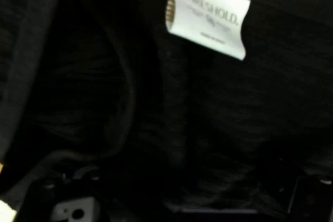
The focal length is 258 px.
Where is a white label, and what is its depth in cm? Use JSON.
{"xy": [212, 29], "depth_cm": 12.2}
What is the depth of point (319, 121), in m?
0.135
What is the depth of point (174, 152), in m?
0.142
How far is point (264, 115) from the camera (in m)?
0.135
